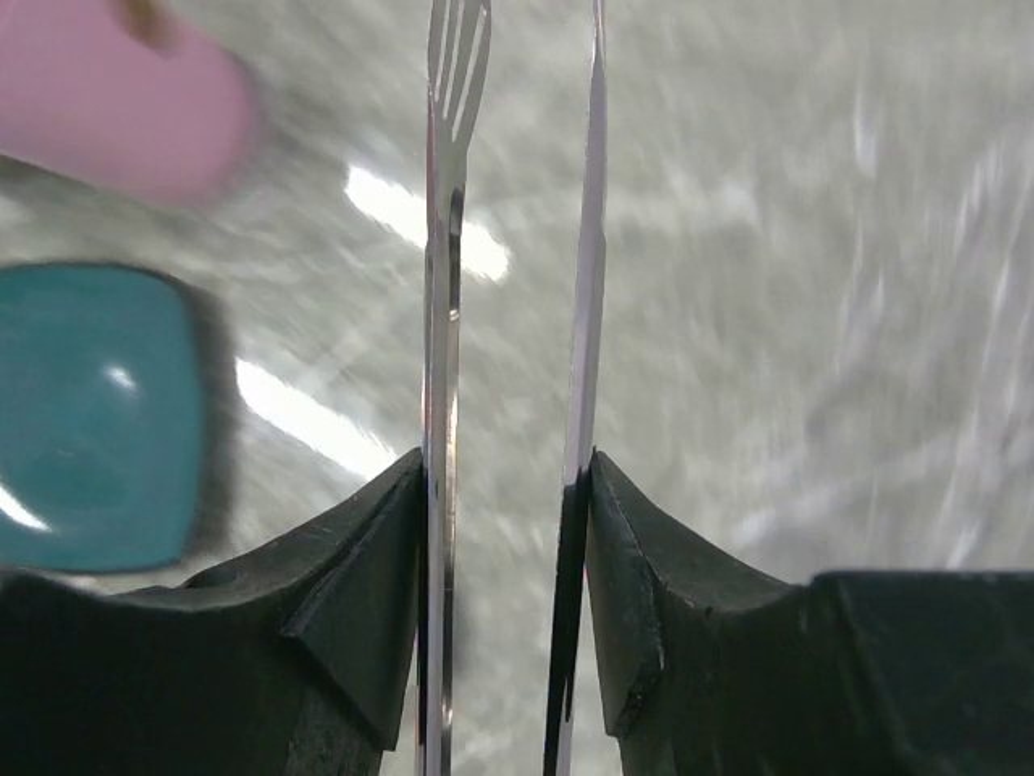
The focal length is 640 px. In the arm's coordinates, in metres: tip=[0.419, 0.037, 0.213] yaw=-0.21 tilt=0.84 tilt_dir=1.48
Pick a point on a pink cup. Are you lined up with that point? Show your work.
Pink cup: pixel (102, 109)
Going straight down, the gripper lands at: (573, 402)
Gap right in the image ~ -0.203 m
Gap up in the image ~ 0.136 m
Image right, in the arm's axes = (cos(yaw), sin(yaw)) = (cos(-0.21), sin(-0.21)) = (0.978, -0.208)
Image up, in the arm's axes = (-sin(yaw), cos(yaw)) = (0.208, 0.978)
Move = gap right * image right + gap up * image up = -0.203 * (0.978, -0.208) + 0.136 * (0.208, 0.978) = (-0.170, 0.175) m
Target = tip + move = (0.419, 0.037) + (-0.170, 0.175) = (0.249, 0.212) m
Length of the move = sqrt((-0.170)**2 + 0.175**2) = 0.244 m
Lined up (within 0.02 m)? 0.244 >= 0.02, so no
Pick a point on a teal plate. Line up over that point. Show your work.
Teal plate: pixel (102, 392)
Going straight down, the gripper lands at: (573, 402)
Gap right in the image ~ -0.279 m
Gap up in the image ~ 0.004 m
Image right, in the arm's axes = (cos(yaw), sin(yaw)) = (cos(-0.21), sin(-0.21)) = (0.978, -0.208)
Image up, in the arm's axes = (-sin(yaw), cos(yaw)) = (0.208, 0.978)
Move = gap right * image right + gap up * image up = -0.279 * (0.978, -0.208) + 0.004 * (0.208, 0.978) = (-0.272, 0.062) m
Target = tip + move = (0.419, 0.037) + (-0.272, 0.062) = (0.147, 0.099) m
Length of the move = sqrt((-0.272)**2 + 0.062**2) = 0.279 m
Lined up before moving (within 0.02 m)? 0.279 >= 0.02, so no
